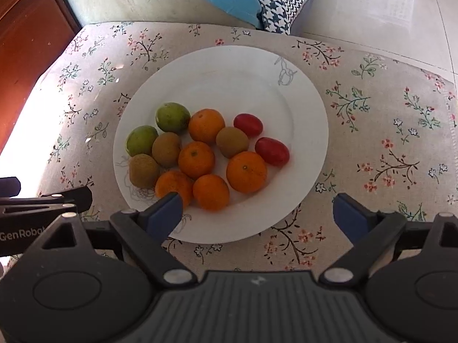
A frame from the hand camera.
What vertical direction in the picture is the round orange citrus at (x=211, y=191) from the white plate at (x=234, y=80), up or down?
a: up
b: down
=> b
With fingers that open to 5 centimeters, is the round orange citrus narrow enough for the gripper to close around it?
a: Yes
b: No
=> a
